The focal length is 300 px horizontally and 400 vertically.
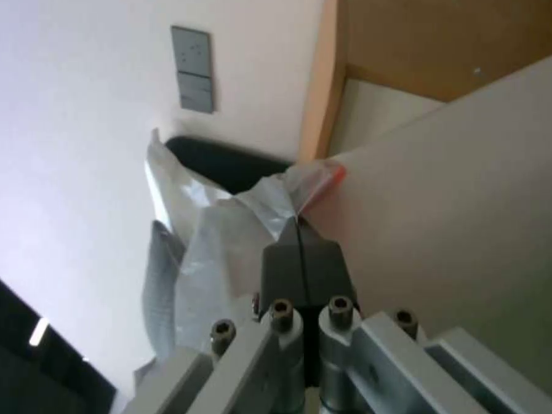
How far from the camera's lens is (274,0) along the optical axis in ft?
1.988

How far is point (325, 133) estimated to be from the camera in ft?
1.072

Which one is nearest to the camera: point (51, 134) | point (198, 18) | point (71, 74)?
point (198, 18)

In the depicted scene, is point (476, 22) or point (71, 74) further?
point (71, 74)

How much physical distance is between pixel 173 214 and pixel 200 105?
0.234 m

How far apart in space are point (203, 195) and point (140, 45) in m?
0.311

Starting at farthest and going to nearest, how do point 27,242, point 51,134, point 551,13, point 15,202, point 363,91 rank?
point 27,242 > point 15,202 > point 51,134 > point 551,13 > point 363,91

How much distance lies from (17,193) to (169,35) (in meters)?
0.973

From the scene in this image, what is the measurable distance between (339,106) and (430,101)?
0.304 feet

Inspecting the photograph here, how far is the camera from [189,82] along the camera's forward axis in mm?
753

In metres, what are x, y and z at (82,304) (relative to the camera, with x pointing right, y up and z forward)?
(-1.146, -0.431, 1.758)

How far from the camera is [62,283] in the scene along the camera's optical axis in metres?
1.714

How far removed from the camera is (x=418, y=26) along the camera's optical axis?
13.31 inches

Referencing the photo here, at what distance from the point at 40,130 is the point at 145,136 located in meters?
0.358

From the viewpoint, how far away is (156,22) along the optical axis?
26.30 inches

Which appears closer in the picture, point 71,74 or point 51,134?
point 71,74

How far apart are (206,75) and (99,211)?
752 mm

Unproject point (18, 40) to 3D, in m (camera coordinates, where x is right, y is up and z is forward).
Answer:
(-0.648, 0.315, 0.746)

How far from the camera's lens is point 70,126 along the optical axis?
2.994 ft

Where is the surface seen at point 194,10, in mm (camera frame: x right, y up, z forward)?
(-176, 317, 640)

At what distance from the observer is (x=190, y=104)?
31.37 inches

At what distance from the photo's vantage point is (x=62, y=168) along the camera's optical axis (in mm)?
1049

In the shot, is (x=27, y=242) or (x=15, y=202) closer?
(x=15, y=202)
